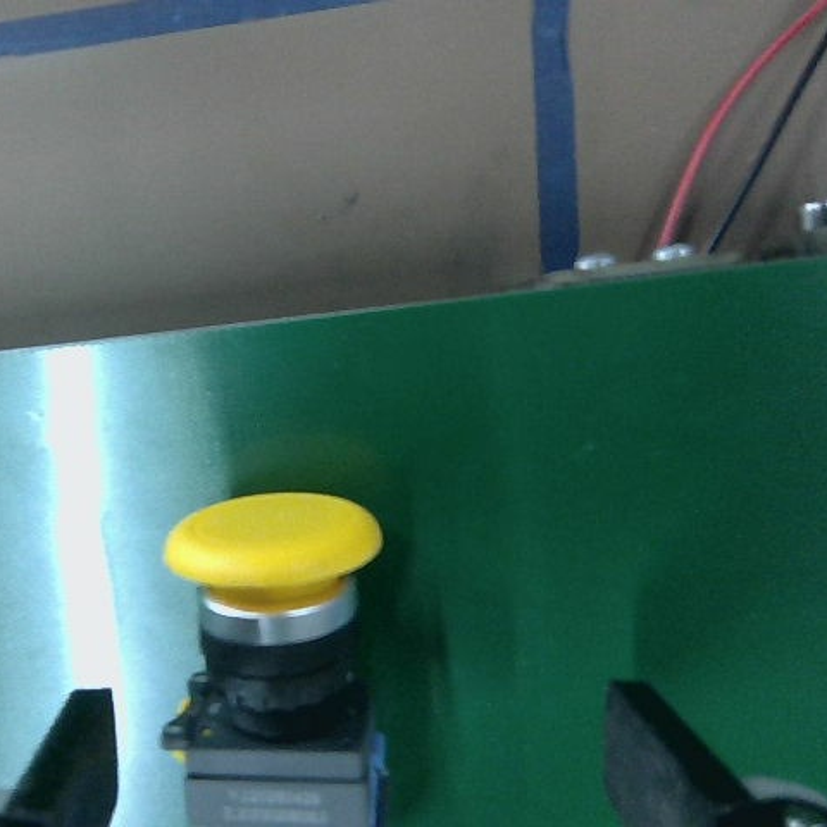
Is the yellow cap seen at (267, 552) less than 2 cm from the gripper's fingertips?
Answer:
No.
